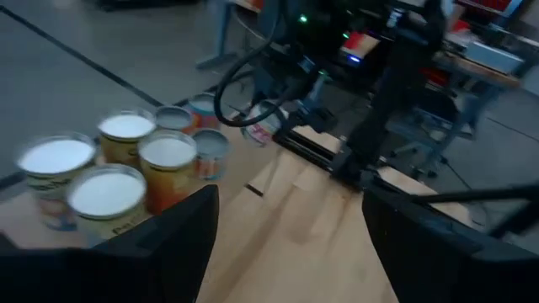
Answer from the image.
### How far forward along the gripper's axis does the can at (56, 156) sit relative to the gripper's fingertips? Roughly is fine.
17 centimetres

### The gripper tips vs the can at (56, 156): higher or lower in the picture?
lower

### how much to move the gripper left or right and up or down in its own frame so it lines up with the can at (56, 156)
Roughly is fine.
left 23 centimetres, down 4 centimetres

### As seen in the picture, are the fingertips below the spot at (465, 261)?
no

